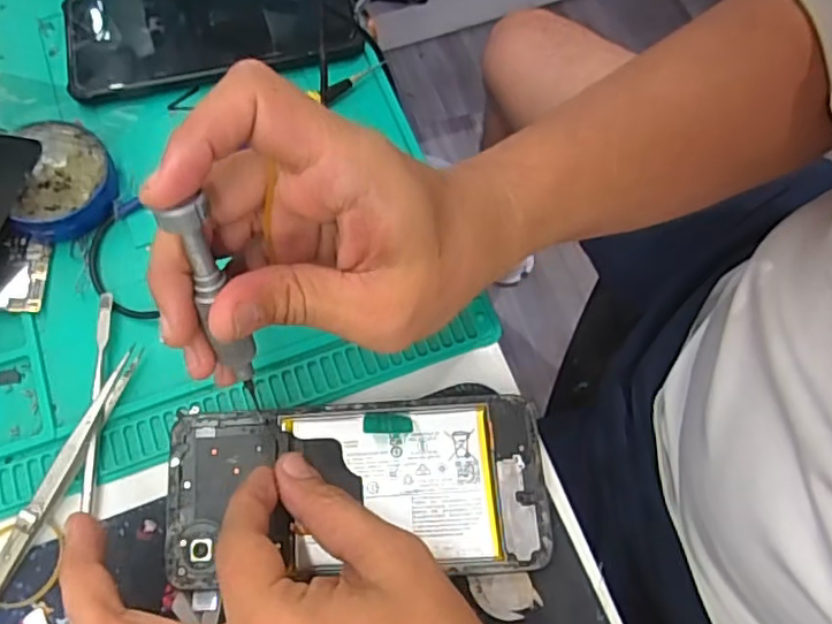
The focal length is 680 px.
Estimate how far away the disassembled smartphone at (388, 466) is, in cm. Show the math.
Edges: (165, 505), (544, 481)
Real span parallel to the image plane ≈ 16.3 cm
Apparent span = √((544 - 165)² + (505 - 481)²) = 380 px
Distance = focal length · real span / apparent span = 680 · 16.3 / 380 = 29.2 cm
